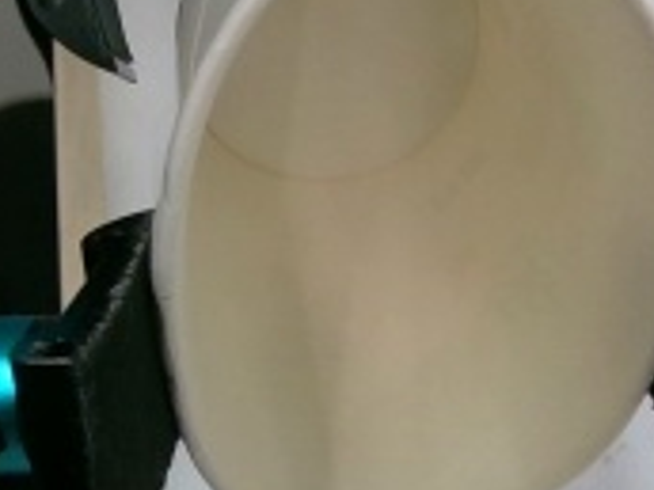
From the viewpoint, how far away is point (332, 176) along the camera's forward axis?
0.508 feet

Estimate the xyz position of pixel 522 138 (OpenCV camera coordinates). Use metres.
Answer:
(0.030, -0.016, 0.126)

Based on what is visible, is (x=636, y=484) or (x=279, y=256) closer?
(x=279, y=256)

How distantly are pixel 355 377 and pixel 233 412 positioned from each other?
0.99 inches

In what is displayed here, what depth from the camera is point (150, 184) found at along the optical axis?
0.786 ft

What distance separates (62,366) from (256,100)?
0.268 feet

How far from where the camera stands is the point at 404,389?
119 millimetres

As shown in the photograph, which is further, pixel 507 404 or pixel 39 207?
pixel 39 207

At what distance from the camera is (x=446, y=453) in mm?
111

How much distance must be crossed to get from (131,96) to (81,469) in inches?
7.59

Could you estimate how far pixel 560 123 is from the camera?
0.377 ft

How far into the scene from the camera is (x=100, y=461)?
76 mm

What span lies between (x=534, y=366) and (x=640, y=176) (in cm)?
3.0

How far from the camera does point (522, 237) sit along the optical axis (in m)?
0.125

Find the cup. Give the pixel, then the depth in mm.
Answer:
(423, 237), 140 mm

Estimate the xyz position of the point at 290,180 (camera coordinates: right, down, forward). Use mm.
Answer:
(-7, -12, 155)

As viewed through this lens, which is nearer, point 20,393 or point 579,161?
point 20,393

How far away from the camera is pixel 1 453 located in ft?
0.255
